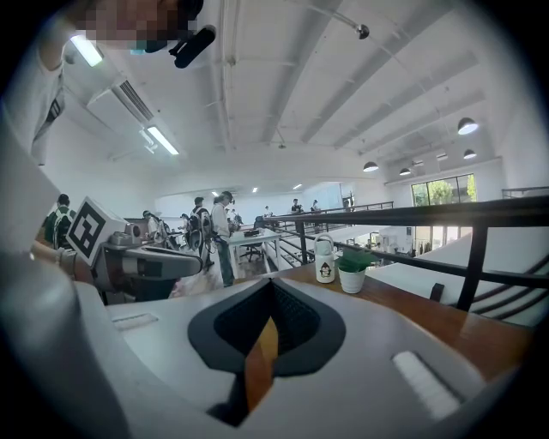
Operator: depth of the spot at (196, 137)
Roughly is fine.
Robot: 287 centimetres
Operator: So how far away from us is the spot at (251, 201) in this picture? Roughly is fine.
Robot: 424 centimetres
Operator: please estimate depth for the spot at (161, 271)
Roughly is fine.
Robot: 12 centimetres
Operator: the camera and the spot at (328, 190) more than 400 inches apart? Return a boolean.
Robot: False
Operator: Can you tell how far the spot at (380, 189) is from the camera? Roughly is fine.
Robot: 452 centimetres
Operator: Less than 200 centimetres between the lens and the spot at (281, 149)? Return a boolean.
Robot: False
